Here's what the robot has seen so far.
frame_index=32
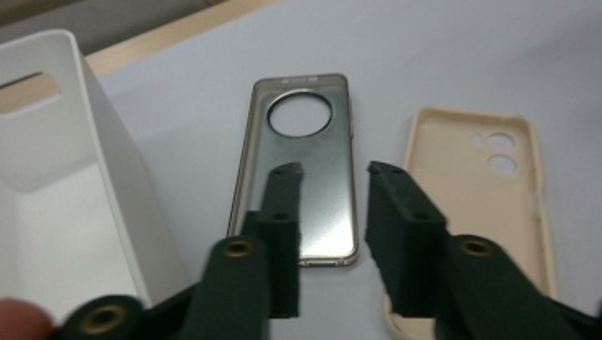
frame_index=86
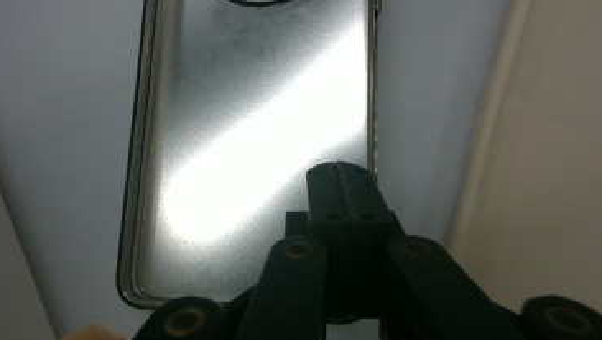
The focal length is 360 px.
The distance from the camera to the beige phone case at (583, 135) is 10.7 centimeters.
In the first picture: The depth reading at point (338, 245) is 21.0 centimeters.
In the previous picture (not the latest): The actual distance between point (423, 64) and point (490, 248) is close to 28.3 centimeters.
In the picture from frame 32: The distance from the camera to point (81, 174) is 27.0 centimeters.
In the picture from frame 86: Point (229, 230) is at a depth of 11.6 centimeters.
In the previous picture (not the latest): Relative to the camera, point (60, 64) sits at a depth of 22.7 centimeters.
